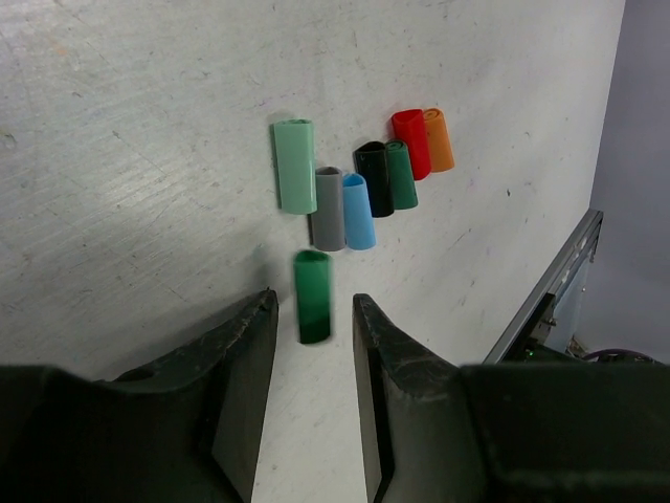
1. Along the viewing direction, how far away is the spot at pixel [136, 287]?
Roughly 11.4 centimeters from the viewpoint.
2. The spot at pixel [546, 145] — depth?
Somewhere near 34.5 centimeters.
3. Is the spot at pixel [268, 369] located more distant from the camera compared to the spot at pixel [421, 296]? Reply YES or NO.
NO
